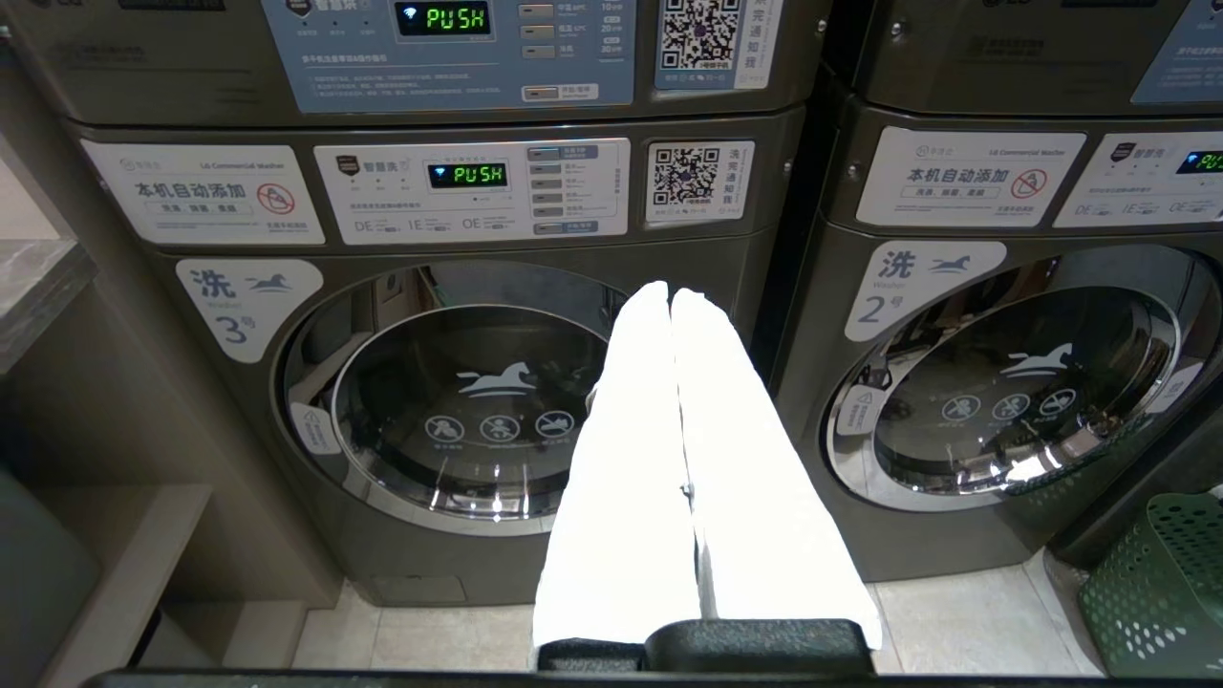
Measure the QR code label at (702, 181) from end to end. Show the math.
Real span: about 9.7 cm
Edge pixels: (651, 181), (748, 181)
Apparent span = 748 - 651 = 97 px
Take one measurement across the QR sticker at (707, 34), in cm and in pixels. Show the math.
Real span: about 6.1 cm
Edge pixels: (662, 34), (736, 34)
Apparent span = 736 - 662 = 74 px
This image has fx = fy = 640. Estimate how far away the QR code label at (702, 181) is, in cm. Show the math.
Depth = focal length * real span / apparent span = 640 * 9.7 / 97 = 64.0 cm
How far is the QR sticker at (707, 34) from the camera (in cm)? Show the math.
Depth = focal length * real span / apparent span = 640 * 6.1 / 74 = 52.8 cm
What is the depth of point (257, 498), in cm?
94.8
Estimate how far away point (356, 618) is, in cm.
121.6
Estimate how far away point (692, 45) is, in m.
0.518
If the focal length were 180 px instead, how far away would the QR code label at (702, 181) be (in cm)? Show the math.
Depth = focal length * real span / apparent span = 180 * 9.7 / 97 = 18.0 cm
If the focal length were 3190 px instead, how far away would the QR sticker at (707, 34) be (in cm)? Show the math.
Depth = focal length * real span / apparent span = 3190 * 6.1 / 74 = 263.0 cm
